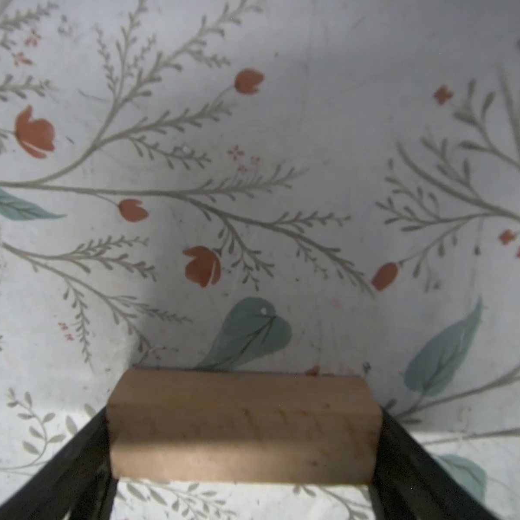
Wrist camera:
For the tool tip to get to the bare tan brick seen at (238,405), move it 0.1 cm left, 1.7 cm up and 0.8 cm back.
